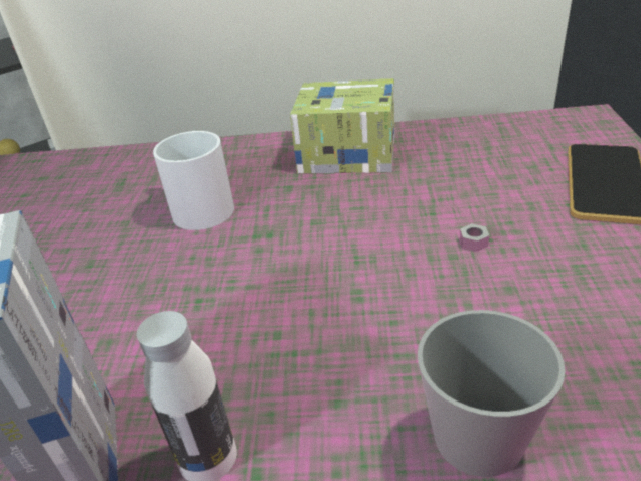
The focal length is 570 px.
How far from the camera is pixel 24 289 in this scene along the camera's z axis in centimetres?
31.4

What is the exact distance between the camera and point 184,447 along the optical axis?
0.371 meters

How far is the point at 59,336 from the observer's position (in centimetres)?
35.7

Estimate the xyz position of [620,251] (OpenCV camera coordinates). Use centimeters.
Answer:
(28.8, 1.0, 56.1)

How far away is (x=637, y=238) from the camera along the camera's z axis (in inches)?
22.58

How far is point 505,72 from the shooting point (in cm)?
103.3

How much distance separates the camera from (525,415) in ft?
1.073

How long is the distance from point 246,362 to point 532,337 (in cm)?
23.2

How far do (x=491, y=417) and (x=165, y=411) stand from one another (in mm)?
194

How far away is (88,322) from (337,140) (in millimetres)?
355

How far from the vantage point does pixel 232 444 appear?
1.321ft

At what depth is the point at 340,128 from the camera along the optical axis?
69.6 centimetres

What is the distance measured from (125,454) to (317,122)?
43.2cm

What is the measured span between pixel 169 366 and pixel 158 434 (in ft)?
0.415

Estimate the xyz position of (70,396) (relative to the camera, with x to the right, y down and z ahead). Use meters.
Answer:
(-0.153, 0.096, 0.345)

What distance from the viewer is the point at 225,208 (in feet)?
2.172

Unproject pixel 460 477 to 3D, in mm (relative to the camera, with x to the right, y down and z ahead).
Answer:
(94, 159, 385)

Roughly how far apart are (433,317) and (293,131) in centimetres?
31.1
